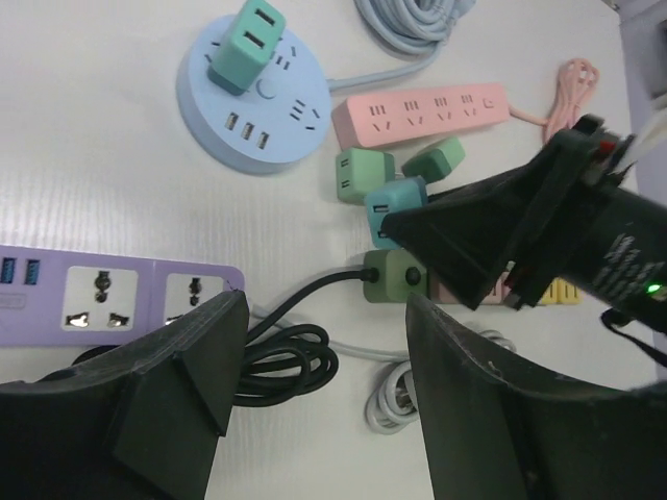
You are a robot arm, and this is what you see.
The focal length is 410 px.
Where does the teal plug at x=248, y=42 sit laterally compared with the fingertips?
0.05 metres to the left
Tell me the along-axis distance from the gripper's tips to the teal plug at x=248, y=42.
0.16 metres
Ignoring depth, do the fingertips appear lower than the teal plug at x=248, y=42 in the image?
yes
